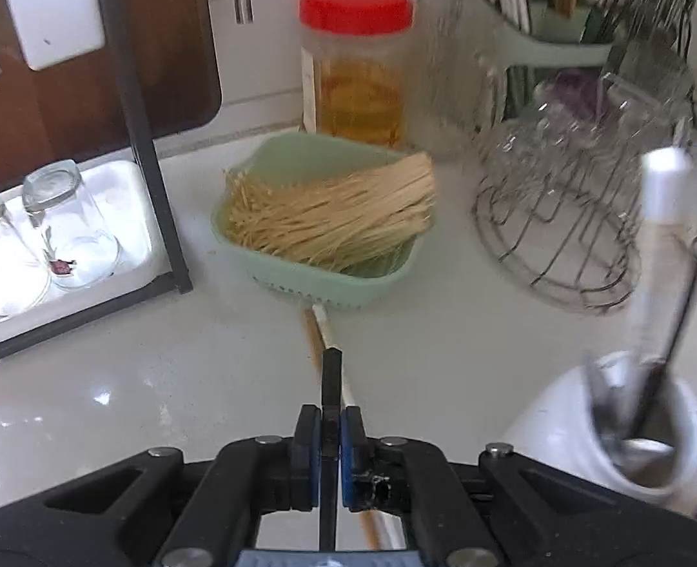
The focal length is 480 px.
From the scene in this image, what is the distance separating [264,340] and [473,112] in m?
0.292

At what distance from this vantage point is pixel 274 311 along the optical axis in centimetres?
34.5

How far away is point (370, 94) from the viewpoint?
1.247 feet

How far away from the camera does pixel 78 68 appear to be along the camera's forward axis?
0.903 feet

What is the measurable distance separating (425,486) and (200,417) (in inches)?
9.48

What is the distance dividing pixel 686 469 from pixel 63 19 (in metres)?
0.359

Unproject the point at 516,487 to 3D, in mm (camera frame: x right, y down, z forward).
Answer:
(31, 37, 80)

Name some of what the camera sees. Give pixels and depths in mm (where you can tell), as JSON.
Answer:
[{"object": "red-lidded jar", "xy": [358, 62], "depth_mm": 357}, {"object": "cutlery caddy", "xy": [558, 29], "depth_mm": 410}, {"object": "thin black utensil handle", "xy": [329, 379]}, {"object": "white chopstick", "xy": [326, 331], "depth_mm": 335}]

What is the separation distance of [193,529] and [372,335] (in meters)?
0.278

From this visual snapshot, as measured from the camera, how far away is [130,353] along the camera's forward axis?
0.313 m

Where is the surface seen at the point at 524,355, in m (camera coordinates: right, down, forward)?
(0.130, 0.052, 0.338)

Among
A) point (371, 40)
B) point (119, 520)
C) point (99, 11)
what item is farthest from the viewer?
point (371, 40)

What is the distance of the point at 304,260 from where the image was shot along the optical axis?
32.5 cm

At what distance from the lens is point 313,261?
324 millimetres

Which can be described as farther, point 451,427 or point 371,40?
point 371,40

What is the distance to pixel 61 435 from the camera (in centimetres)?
26.9

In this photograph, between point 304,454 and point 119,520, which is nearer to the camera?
point 119,520

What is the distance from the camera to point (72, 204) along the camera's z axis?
29.7cm
